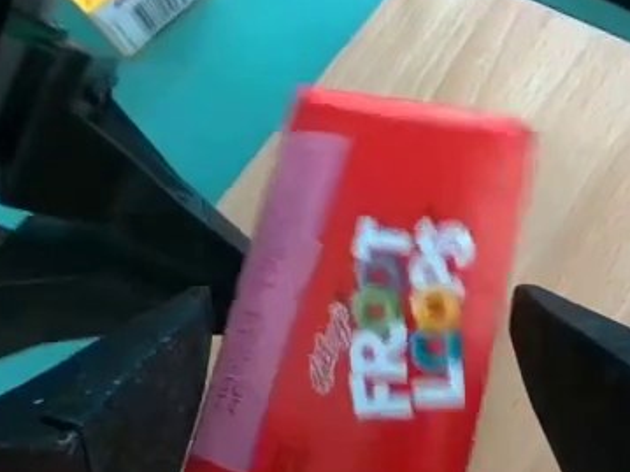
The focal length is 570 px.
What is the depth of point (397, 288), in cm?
9.0
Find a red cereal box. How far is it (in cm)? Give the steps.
Pixel: (334, 443)
Edge pixels: (237, 294), (487, 356)
Size in the image = sqrt((487 - 237)^2 + (356 - 294)^2) = 258 px
Physical size ≈ 4.1 cm
Depth = focal length * physical size / size in the image = 570 * 4.1 / 258 = 9.1 cm
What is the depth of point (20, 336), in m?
0.12
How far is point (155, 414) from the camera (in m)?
0.08
